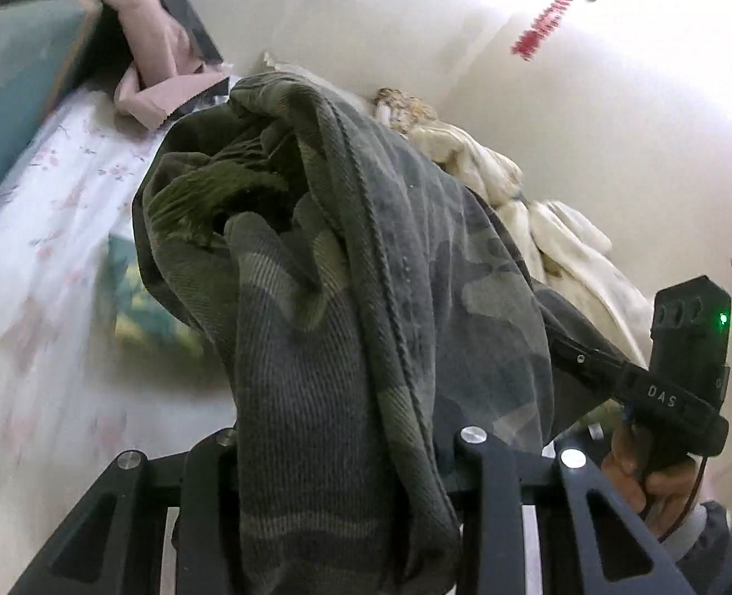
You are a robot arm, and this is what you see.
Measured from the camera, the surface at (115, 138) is 0.378 m away.
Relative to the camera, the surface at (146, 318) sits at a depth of 0.230 m.
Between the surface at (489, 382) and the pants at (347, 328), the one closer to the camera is the pants at (347, 328).
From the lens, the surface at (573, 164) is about 1.091 m away.
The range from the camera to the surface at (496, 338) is 0.156 m.
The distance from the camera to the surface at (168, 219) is 0.101 m.
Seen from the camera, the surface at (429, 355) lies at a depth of 0.090 m.
